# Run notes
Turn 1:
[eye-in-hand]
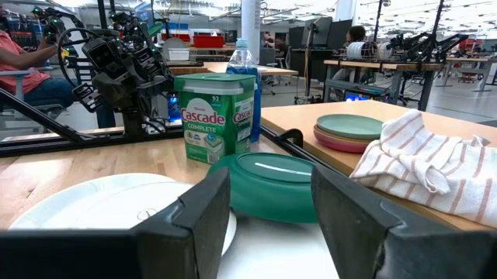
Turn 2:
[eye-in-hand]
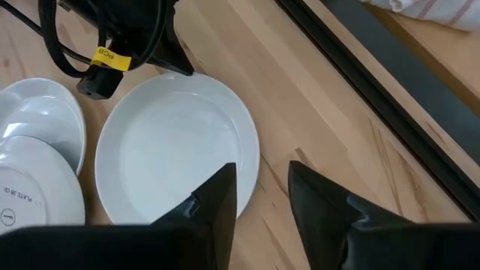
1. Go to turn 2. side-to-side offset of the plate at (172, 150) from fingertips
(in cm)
Just about 10.4 cm to the left.
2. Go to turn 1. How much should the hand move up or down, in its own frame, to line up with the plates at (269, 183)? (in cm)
Looks like 13.3 cm down.
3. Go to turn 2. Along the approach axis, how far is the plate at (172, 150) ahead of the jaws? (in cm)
21.5 cm in the pointing direction.
